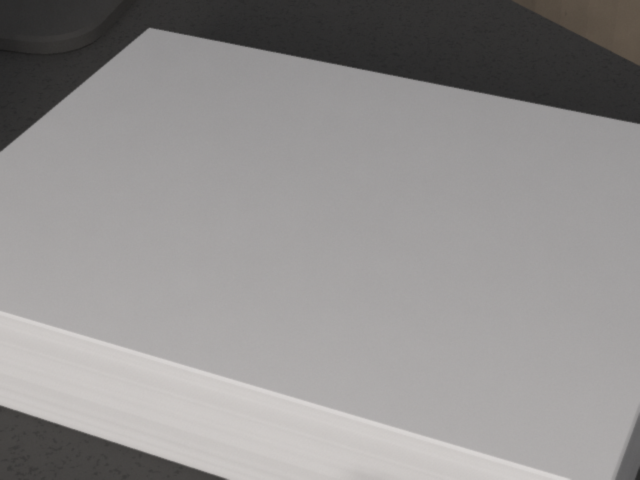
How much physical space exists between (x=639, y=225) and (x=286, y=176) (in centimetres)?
11.9

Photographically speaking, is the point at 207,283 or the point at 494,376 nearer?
the point at 494,376

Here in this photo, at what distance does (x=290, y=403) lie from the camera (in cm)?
36.3

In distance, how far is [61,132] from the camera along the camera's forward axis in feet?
1.572

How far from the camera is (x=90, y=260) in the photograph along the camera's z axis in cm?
41.6

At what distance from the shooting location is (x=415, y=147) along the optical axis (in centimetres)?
46.6

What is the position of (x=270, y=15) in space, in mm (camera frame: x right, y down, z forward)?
(-24, -110, 645)

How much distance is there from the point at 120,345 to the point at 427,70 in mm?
262

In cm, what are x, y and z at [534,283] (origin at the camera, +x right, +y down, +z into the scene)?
(6.5, 1.3, 40.1)

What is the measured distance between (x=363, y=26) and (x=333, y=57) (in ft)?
0.112

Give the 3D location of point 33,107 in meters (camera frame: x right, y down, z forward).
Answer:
(-0.125, -0.058, 0.577)

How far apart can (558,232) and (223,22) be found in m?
0.270

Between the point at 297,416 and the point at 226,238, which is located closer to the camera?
the point at 297,416

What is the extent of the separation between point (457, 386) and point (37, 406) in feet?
0.446

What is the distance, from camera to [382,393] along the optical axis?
0.363 m

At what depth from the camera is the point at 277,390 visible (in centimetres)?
36.5

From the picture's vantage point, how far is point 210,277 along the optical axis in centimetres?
40.7

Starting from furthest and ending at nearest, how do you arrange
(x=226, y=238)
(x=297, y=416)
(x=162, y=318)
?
(x=226, y=238)
(x=162, y=318)
(x=297, y=416)

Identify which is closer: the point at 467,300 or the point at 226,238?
the point at 467,300

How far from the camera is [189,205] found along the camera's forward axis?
0.439 m

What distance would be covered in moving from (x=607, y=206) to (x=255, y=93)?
143 mm

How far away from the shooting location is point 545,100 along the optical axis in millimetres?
572

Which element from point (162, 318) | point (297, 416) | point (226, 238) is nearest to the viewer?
point (297, 416)
